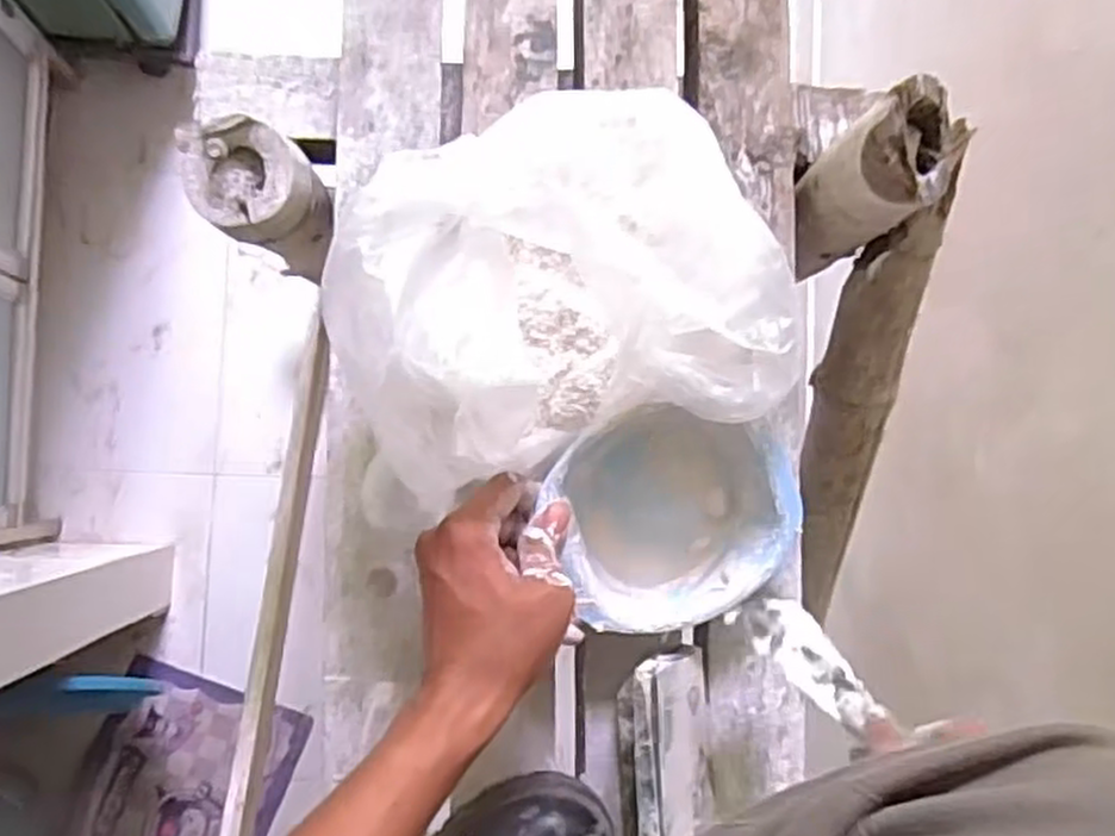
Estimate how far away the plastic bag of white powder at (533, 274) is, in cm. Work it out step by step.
Opposite edges: (334, 351), (765, 220)
Physical span ≈ 23.8 cm
Apparent span = √((765 − 334)² + (351 − 220)²) = 450 px
Focal length ≈ 910 px
Depth = focal length × physical span / apparent span = 910 × 23.8 / 450 = 48.1 cm
